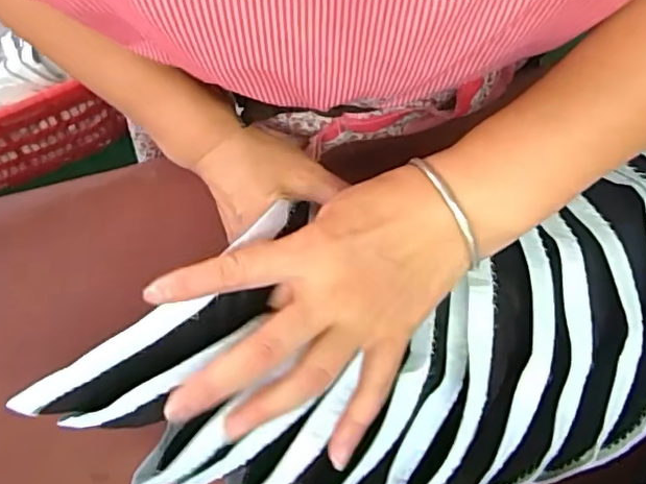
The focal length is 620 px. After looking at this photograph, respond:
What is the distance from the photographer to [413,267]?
0.313 meters

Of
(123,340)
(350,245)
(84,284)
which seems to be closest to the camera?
(350,245)

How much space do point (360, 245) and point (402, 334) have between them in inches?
2.16

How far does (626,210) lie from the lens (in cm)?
38.3

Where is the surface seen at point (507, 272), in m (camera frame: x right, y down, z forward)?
(0.113, 0.018, 0.375)

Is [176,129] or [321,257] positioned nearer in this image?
[321,257]

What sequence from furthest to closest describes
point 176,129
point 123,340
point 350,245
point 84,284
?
point 84,284 > point 176,129 > point 123,340 > point 350,245

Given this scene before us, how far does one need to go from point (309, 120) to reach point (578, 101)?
0.201m

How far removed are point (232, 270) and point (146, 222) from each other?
0.793 ft

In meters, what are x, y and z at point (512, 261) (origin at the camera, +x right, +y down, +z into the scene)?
(0.117, 0.011, 0.374)

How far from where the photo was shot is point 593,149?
296 millimetres

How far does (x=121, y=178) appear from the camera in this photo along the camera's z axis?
55.0 centimetres

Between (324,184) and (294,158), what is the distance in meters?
0.026

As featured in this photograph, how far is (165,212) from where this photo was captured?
536 mm

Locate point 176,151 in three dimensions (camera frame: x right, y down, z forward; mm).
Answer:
(-97, -62, 414)

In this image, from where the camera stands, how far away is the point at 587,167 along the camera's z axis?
30.2 cm

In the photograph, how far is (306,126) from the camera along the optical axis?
1.459 feet

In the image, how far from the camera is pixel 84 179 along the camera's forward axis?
55.2 cm

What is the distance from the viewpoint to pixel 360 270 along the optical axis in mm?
308

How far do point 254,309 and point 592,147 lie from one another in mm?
203

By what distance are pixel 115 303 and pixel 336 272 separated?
271mm

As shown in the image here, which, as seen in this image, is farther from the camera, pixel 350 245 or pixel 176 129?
pixel 176 129

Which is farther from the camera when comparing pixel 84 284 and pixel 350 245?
pixel 84 284
